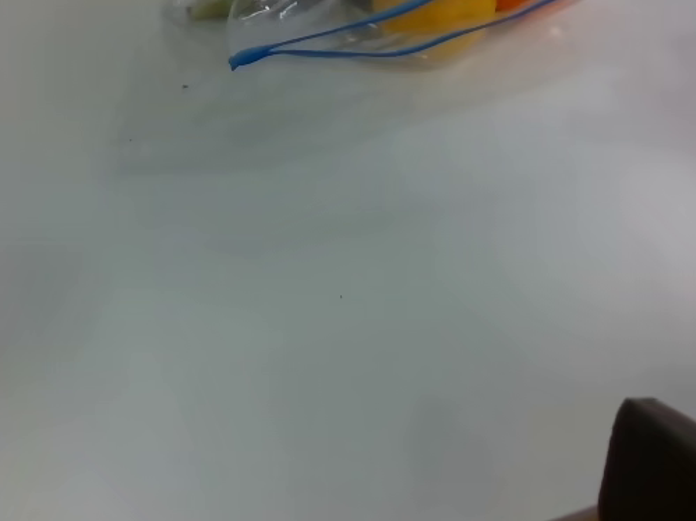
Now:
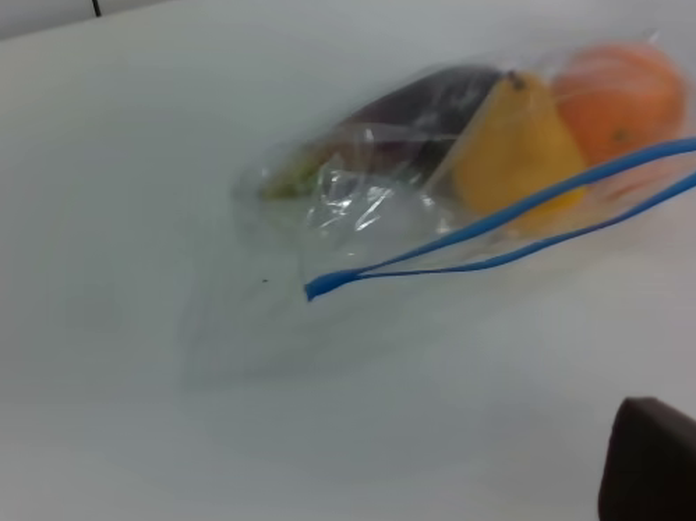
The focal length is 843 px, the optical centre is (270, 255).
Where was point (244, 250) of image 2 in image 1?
[172, 59]
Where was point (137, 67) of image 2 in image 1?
out of view
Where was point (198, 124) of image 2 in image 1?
out of view
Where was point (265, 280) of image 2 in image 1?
[190, 85]
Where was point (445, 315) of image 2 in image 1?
[355, 122]
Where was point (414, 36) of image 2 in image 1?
out of view
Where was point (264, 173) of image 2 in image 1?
out of view
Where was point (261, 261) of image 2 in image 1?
[187, 69]
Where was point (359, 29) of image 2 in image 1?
out of view
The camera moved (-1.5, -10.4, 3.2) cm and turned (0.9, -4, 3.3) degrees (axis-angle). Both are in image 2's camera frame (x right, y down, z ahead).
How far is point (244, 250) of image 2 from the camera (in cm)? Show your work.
Same point in image 1: (172, 59)
Lens distortion: small
With the camera's turn undone = (172, 59) rotated by (-0.9, 4, -3.3) degrees = (221, 78)
Shift in y = 78 - 250 = -172 px
Pixels from centre = 78 - 255 = -177 px
Depth = (focal length · move down - pixels from centre · move ahead) / shift = (843 · (-10.4) - (-177) · 3.2) / (-172) = (-8767.2 - (-566.4)) / (-172) = -8200.8 / (-172) = 47.7 cm
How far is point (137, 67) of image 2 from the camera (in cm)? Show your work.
Same point in image 1: out of view, so can't triangulate
Depth by eye ≈ 59.2 cm
